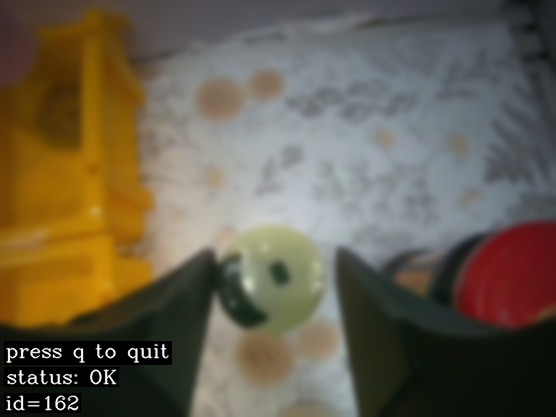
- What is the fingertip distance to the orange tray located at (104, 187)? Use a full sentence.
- The gap between the jaw tips and the orange tray located at (104, 187) is about 107 millimeters.
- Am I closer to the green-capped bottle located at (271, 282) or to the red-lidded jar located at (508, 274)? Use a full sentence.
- Comparing distances from the fingertips to the green-capped bottle located at (271, 282) and to the red-lidded jar located at (508, 274), the shorter one belongs to the green-capped bottle.
